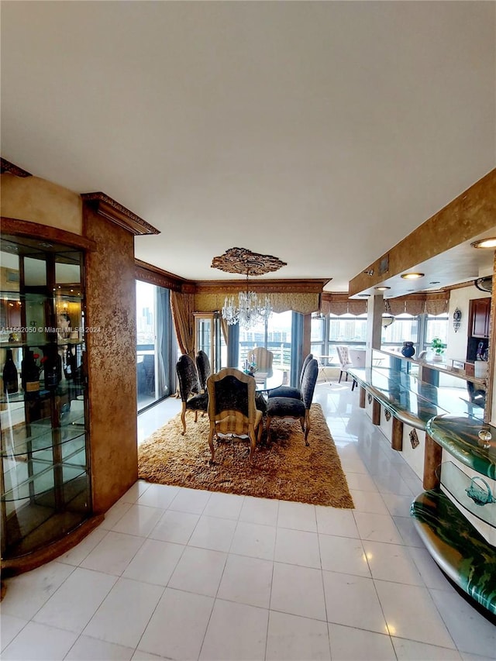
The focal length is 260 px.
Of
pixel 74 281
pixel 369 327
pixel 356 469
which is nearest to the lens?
pixel 74 281

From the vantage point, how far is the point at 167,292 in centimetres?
536

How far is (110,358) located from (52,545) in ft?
4.35

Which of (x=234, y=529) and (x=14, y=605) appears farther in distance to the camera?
(x=234, y=529)

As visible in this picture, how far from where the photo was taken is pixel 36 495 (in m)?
1.89

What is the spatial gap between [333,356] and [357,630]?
22.2ft

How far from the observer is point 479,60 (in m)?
0.84

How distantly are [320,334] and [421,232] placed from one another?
5740mm

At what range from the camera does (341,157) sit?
4.47 ft

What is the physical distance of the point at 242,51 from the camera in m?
0.83

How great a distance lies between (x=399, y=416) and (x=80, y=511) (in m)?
2.80

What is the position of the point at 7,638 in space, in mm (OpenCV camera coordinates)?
(-1221, 1561, 1298)

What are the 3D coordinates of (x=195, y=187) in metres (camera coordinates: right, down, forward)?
(-0.35, -0.96, 1.71)

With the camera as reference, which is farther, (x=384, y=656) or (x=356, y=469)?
(x=356, y=469)

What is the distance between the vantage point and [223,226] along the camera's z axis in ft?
8.04

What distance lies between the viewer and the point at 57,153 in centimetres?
139

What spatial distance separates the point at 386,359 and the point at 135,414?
410 centimetres

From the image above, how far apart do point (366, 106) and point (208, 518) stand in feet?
9.26

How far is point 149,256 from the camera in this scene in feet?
12.2

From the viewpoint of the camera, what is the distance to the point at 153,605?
1.46 m

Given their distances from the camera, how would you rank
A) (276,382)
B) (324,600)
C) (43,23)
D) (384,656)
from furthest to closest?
(276,382) → (324,600) → (384,656) → (43,23)

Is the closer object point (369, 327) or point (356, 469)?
point (356, 469)

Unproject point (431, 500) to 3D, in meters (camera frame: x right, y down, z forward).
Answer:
(1.49, 1.39, 2.08)
